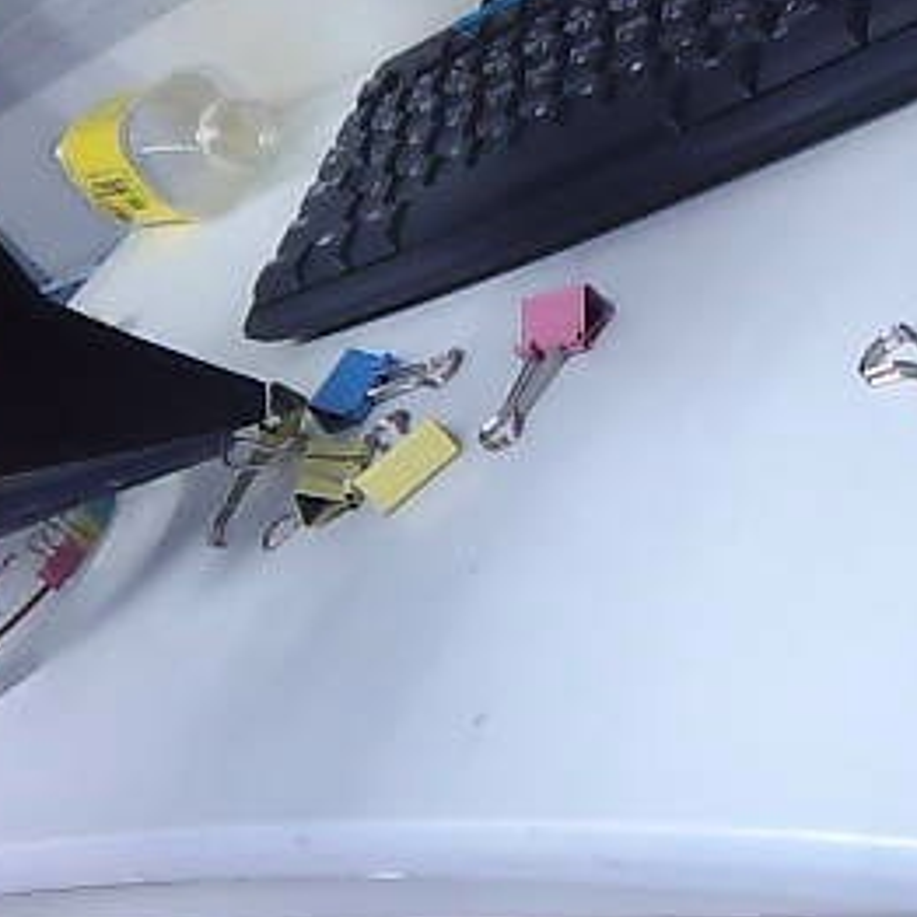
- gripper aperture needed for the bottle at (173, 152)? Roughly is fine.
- 6 centimeters
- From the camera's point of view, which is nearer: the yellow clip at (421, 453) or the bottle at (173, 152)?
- the yellow clip
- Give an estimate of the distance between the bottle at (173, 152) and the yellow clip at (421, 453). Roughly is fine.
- 37 centimeters
